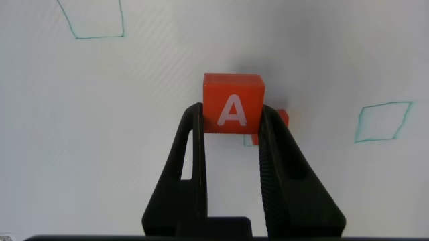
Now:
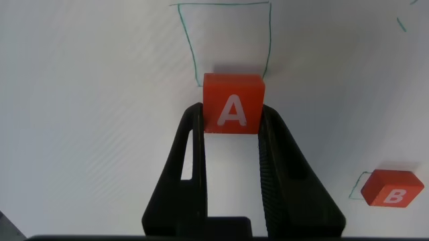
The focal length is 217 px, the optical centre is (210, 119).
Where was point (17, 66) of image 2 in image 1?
out of view
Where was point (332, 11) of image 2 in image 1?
out of view
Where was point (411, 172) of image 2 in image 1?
[283, 109]
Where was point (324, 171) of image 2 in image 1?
hidden
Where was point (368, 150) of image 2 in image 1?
hidden
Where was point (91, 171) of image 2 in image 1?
[11, 134]
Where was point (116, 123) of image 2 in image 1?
[21, 80]
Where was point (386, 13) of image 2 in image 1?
out of view
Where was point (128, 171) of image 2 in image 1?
[43, 130]
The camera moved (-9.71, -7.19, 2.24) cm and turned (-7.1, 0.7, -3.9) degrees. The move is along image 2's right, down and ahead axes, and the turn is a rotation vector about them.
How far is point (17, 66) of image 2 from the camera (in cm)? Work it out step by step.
Same point in image 1: out of view, so can't triangulate
Depth: about 13.7 cm
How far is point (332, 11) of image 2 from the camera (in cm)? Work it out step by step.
Same point in image 1: out of view, so can't triangulate
Depth: about 11.1 cm
